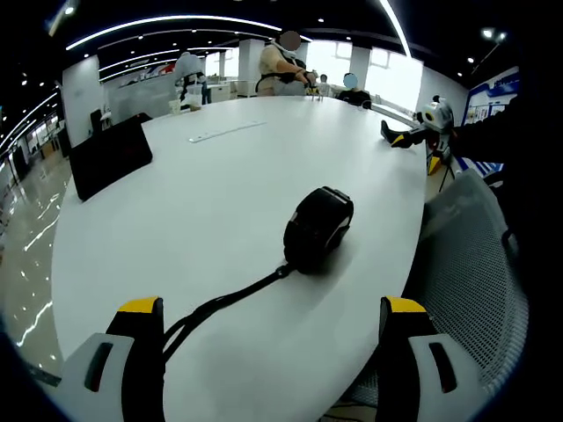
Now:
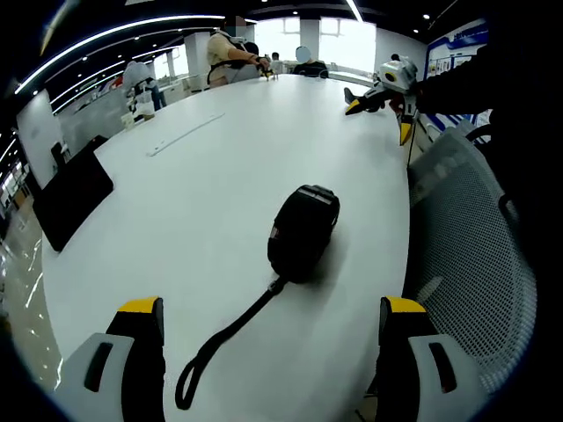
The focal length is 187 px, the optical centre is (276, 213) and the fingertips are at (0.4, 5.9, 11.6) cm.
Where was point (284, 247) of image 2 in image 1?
[298, 234]
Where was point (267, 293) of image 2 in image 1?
[273, 275]
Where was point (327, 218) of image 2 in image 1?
[341, 215]
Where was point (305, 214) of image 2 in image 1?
[323, 208]
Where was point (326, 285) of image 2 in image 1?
[329, 280]
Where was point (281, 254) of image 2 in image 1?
[294, 241]
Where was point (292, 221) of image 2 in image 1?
[311, 211]
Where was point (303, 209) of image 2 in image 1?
[322, 204]
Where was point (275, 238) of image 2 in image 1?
[294, 222]
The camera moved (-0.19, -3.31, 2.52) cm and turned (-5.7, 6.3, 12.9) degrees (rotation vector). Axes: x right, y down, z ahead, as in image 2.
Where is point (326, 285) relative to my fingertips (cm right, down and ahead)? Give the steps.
Match in image 1: (329, 280)
Lens distortion: small
Without the rotation = (329, 280) rotated by (5.7, -6.3, -12.9) degrees = (317, 248)
Disparity in y = 248 − 285 = -37 px
Pixels from centre = 248 − 213 = 35 px
Depth = (focal length × move down − pixels from centre × move ahead) / disparity = (187 × (-3.31) − 35 × 2.52) / (-37) = (-618.97 − 88.2) / (-37) = -707.17 / (-37) = 19.1 cm
Right of the camera ≈ 5.5 cm
Down from the camera ≈ 8.0 cm
Offset = (right, down, depth) − fingertips = (5.5, 8.0, 19.1) − (0.4, 5.9, 11.6) = (5.1, 2.1, 7.5) cm
If I closed now, would that point be between the fingertips? no
